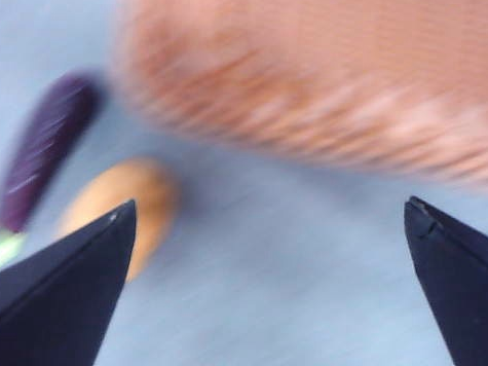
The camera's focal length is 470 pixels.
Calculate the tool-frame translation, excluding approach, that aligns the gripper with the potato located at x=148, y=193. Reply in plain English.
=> Move 8.4 cm left and 8.7 cm down.
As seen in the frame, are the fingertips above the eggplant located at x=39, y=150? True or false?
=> False.
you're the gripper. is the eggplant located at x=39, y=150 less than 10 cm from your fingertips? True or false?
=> false
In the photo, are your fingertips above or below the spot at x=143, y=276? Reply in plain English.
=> The fingertips appear above the spot at x=143, y=276 in the photo.
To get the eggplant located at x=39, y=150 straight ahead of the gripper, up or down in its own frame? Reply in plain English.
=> You'd move down.
